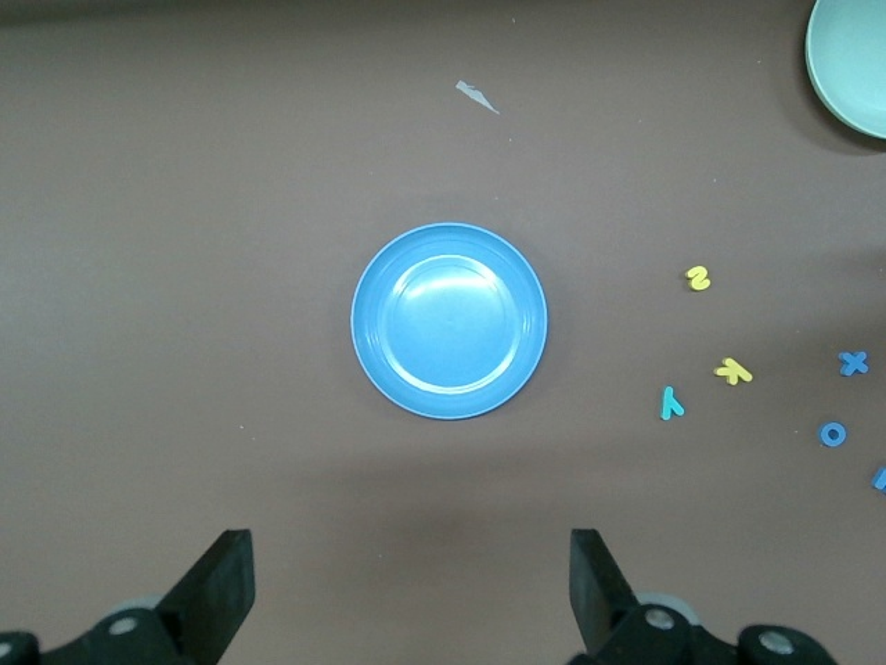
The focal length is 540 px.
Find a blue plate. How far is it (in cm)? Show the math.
Location: (450, 311)
Edge pixels: (449, 223), (449, 419)
Size in the image = 419 - 223 = 196 px
Real size ~ 19.8 cm
Depth = focal length * real size / size in the image = 540 * 19.8 / 196 = 54.6 cm
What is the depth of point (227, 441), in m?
0.574
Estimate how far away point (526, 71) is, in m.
0.560
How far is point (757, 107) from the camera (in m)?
0.552
